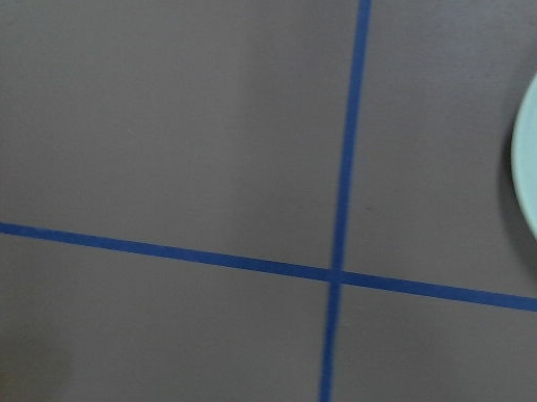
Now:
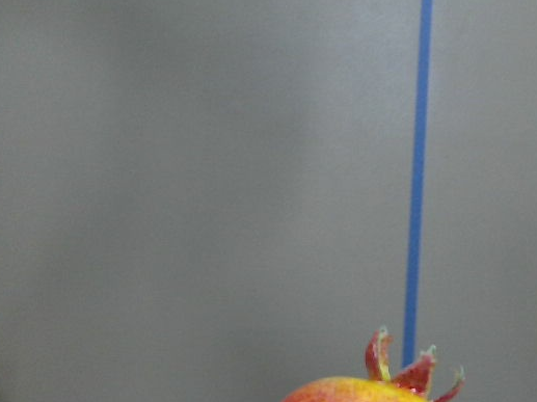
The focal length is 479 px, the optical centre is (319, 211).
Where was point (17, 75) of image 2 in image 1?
out of view
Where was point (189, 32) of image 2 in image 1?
out of view
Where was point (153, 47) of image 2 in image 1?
out of view
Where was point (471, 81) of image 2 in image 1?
out of view
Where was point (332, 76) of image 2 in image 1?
out of view
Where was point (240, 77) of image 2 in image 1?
out of view
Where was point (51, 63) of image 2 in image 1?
out of view
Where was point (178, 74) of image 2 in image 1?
out of view
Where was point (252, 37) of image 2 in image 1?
out of view
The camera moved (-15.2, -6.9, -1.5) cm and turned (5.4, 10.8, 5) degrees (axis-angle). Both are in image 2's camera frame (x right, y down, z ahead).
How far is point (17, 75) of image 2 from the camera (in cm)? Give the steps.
Match in image 1: out of view, so can't triangulate
Estimated depth: about 41.1 cm
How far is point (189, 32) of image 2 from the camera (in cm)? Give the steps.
Match in image 1: out of view, so can't triangulate
Estimated depth: about 41.7 cm
